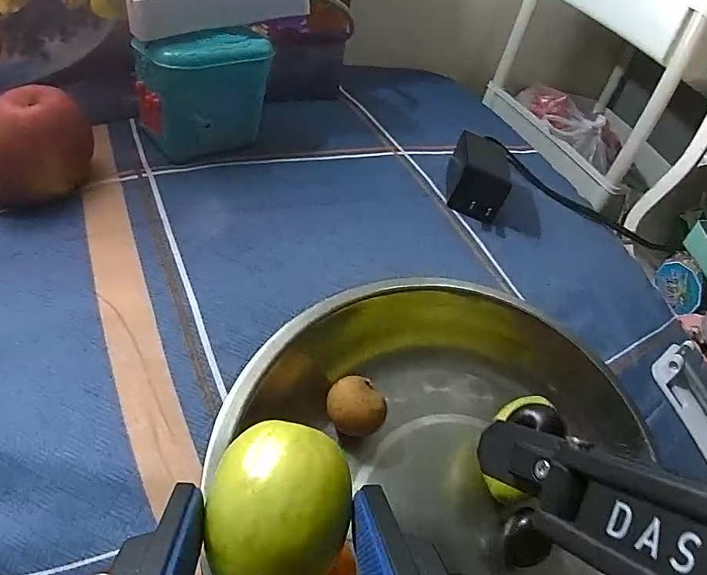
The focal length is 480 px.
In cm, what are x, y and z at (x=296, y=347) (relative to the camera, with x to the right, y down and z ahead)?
(-2.3, 2.5, 19.6)

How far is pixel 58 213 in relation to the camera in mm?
246

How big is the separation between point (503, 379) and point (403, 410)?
66 millimetres

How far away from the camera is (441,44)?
0.534 metres

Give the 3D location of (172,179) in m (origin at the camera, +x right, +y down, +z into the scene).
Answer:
(-0.114, -0.073, 0.289)

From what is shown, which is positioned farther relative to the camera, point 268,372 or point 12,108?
point 12,108

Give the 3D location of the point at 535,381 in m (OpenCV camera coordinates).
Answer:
(0.104, 0.048, 0.251)

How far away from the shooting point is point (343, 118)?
1.315ft

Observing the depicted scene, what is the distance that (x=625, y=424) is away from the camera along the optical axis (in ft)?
0.743

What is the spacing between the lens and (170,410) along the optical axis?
0.187m

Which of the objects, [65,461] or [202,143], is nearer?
[65,461]

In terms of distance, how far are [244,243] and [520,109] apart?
1.442 feet

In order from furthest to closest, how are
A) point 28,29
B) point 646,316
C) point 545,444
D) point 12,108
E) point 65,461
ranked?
point 646,316
point 28,29
point 12,108
point 65,461
point 545,444

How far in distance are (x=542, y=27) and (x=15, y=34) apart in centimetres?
63.2

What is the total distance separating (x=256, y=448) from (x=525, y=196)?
14.25 inches

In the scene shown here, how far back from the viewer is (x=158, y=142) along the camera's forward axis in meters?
0.304

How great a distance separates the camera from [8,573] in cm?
12.2

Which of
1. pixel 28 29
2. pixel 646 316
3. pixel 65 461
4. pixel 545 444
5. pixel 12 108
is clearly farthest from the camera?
pixel 646 316

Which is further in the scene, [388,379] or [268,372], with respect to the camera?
[388,379]

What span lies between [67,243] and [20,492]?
5.64 inches

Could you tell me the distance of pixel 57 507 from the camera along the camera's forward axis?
0.478 feet

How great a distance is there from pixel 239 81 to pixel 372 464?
0.243m

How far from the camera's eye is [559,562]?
19.3 centimetres
